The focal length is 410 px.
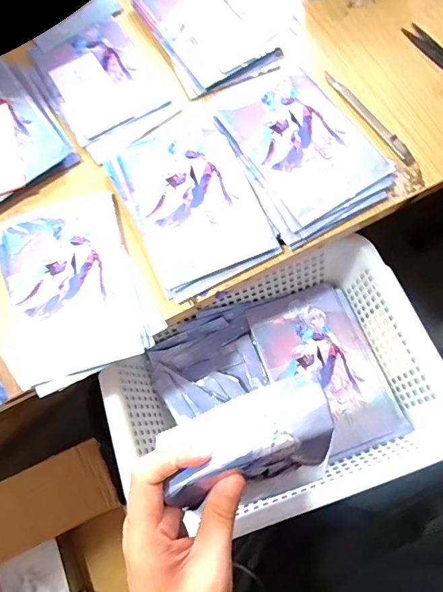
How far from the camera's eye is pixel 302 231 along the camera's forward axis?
411mm

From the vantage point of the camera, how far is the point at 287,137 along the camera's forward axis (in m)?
0.437

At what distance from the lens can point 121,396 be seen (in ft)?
1.504

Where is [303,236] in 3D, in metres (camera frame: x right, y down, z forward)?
(0.084, -0.060, 0.412)

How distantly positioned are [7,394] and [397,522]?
425 mm

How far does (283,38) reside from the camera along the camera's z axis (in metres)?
0.505

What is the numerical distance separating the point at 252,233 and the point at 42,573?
970 mm

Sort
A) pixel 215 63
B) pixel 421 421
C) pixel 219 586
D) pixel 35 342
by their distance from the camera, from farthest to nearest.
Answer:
pixel 215 63 > pixel 421 421 > pixel 35 342 > pixel 219 586

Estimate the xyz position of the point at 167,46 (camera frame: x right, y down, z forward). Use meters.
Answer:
(-0.066, -0.306, 0.501)

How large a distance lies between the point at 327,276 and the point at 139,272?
0.258m

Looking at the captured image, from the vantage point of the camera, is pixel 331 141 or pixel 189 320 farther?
pixel 189 320

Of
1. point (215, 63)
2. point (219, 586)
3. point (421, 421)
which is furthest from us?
point (215, 63)

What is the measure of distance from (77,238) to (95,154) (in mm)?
110

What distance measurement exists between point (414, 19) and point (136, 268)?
462mm

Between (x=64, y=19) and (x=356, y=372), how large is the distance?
0.590 meters

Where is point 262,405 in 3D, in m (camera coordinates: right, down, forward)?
(0.029, 0.077, 0.287)

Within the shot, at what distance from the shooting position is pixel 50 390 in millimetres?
394

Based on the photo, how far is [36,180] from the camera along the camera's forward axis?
45.8cm

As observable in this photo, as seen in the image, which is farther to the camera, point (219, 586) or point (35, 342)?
point (35, 342)

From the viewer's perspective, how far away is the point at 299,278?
52.5cm

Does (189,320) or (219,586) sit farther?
(189,320)

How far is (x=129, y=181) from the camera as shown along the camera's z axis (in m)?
0.439

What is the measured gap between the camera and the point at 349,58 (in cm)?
49.0
